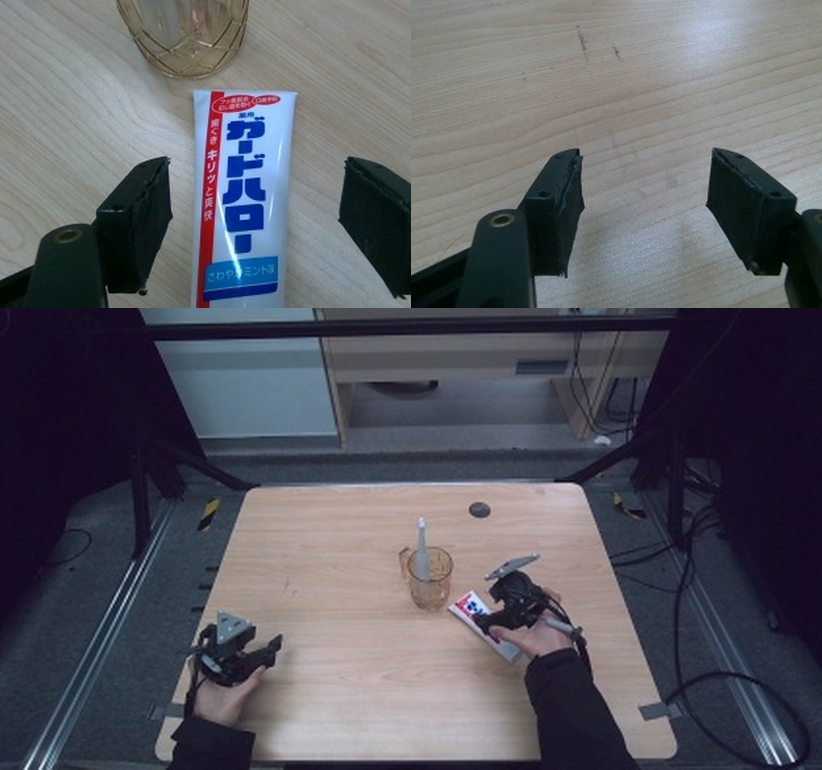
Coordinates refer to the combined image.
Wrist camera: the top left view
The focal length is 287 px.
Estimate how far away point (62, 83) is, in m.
0.179
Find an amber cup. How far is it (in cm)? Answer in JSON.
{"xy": [183, 31], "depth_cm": 14.6}
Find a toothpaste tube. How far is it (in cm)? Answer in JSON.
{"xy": [243, 198], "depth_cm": 13.1}
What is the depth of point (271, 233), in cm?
12.5
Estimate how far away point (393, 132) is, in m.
0.172
